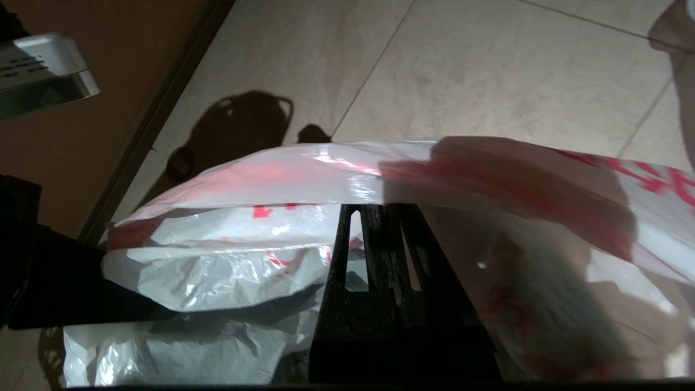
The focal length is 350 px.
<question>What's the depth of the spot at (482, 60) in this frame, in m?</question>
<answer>0.428 m or so.</answer>
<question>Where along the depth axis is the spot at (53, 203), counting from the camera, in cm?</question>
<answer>55.4 cm or so.</answer>
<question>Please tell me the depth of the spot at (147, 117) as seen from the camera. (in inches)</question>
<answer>That's 23.6 in.</answer>
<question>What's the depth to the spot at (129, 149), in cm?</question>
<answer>It's about 60.4 cm away.</answer>
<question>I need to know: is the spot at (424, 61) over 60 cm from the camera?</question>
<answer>no</answer>
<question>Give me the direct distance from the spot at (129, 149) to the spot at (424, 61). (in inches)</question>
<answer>Close to 20.1 in.</answer>
